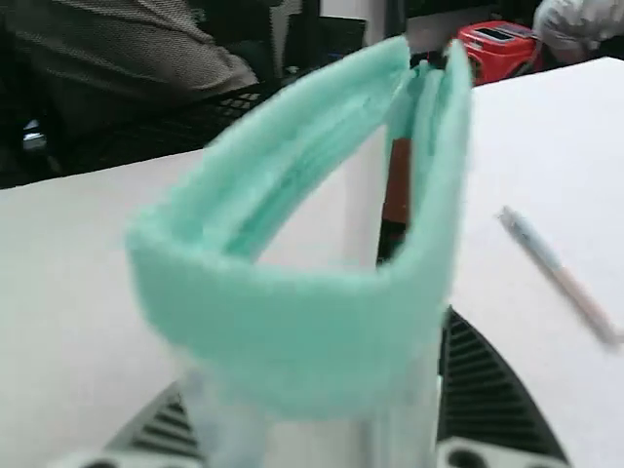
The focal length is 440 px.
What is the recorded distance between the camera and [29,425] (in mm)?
242

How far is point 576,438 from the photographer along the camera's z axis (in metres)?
0.222

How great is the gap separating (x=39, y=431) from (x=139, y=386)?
0.055m

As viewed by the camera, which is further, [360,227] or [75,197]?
[75,197]

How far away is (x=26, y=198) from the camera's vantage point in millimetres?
408

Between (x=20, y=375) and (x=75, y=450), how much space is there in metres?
0.070

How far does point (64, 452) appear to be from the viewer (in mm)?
229

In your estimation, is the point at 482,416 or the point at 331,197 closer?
the point at 482,416

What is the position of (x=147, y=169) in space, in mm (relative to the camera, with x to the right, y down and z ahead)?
(-156, -67, 424)

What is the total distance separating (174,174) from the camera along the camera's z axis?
414 mm

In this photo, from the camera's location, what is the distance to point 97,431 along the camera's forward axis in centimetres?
23.6

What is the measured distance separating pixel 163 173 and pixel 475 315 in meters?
0.299

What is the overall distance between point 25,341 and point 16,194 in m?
0.191

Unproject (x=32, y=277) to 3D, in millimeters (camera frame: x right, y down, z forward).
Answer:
(-207, 29, 330)

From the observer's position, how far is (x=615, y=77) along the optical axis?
59.7 centimetres

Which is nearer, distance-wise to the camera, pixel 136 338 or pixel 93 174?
pixel 136 338

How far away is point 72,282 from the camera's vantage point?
322 mm
